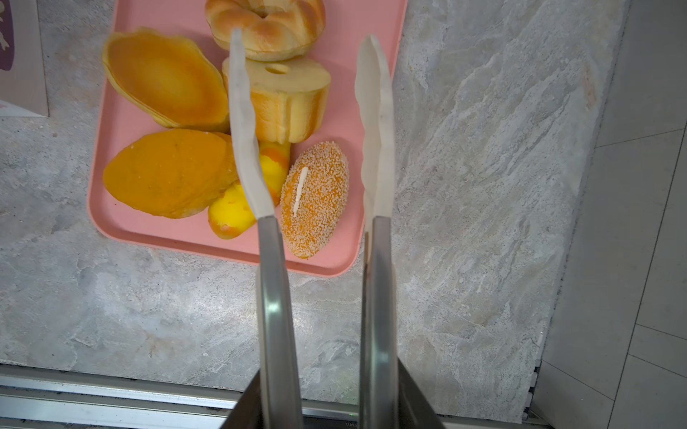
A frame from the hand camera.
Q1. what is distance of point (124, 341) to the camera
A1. About 25 centimeters

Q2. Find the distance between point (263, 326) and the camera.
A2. About 7 centimeters

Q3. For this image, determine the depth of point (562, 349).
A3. About 37 centimeters

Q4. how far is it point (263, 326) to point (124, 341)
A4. About 28 centimeters

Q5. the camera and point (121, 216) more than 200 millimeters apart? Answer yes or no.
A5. Yes

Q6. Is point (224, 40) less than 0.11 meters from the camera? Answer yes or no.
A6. No

